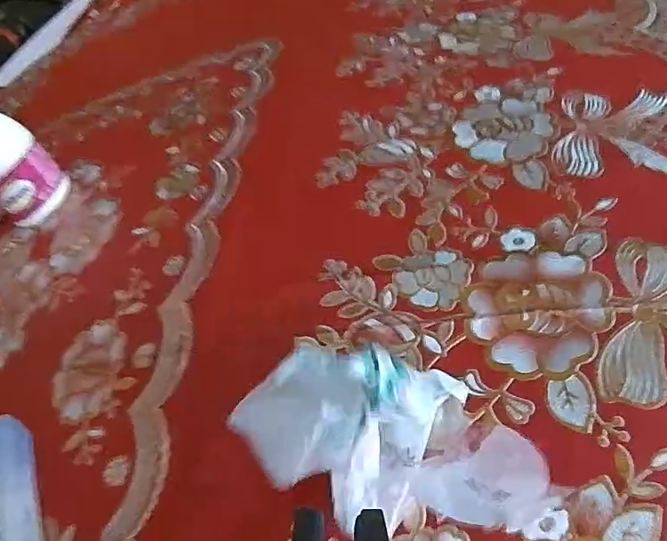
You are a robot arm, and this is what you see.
* **deeper object, the surface at <172, 457> vs the surface at <151, 174>:** the surface at <151, 174>
* **the surface at <496, 28> vs the surface at <373, 473> closest:** the surface at <373, 473>
* **the surface at <576, 361> observed depth:** 15.8 cm
